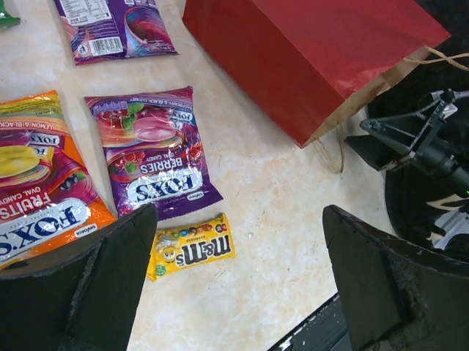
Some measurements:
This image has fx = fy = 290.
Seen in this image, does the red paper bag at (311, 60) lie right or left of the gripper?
right

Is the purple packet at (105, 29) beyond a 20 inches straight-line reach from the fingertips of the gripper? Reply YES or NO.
NO

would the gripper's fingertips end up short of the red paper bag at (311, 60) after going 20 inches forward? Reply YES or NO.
NO

